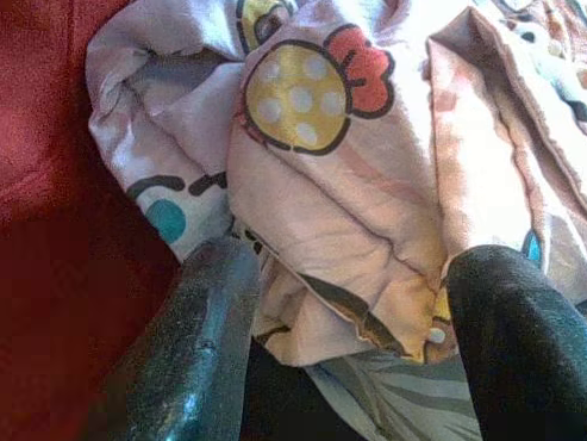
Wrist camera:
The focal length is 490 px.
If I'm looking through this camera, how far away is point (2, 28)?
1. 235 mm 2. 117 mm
1.
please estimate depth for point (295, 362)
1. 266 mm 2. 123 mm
1.
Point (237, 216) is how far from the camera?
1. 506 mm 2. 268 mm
2.
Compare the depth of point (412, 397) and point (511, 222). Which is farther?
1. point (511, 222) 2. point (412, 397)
2.
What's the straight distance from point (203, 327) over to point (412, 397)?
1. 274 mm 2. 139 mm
1.
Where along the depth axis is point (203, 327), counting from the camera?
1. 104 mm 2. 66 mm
2.
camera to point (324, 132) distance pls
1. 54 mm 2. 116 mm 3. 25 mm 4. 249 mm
4.
